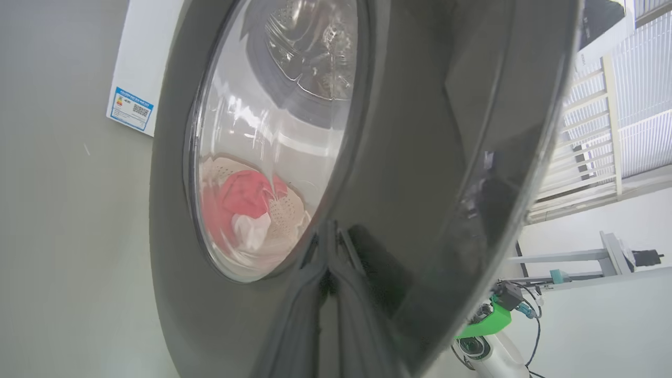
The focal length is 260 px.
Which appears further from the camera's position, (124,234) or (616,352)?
(616,352)

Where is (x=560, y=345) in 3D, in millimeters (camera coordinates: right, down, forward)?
(1056, 682, 1147)

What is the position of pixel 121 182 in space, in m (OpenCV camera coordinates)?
(-0.486, -0.041, 0.556)

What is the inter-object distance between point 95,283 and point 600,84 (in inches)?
89.79

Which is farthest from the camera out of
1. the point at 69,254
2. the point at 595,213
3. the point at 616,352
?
the point at 595,213

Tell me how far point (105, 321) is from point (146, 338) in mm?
84

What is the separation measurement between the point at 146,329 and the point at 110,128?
1.504 feet

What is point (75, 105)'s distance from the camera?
1.715 feet

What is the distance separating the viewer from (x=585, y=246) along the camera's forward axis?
2085 millimetres

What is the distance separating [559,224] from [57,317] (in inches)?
126.66

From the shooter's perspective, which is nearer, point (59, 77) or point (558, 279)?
point (59, 77)

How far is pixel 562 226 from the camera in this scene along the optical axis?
2.302 metres

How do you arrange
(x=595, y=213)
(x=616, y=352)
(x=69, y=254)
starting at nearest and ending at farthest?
(x=69, y=254) → (x=616, y=352) → (x=595, y=213)

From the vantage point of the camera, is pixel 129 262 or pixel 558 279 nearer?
pixel 129 262

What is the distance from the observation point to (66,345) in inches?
16.56

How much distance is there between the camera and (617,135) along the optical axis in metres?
1.565

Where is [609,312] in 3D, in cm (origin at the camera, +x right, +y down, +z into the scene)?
(120.9, 49.6, 105.9)

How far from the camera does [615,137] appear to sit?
1.581m

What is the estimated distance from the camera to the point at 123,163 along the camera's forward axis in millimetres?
569

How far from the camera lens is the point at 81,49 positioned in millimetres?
553

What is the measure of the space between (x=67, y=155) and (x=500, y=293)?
2.944 feet

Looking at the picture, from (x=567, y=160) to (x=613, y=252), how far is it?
1055mm

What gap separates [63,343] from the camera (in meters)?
0.419
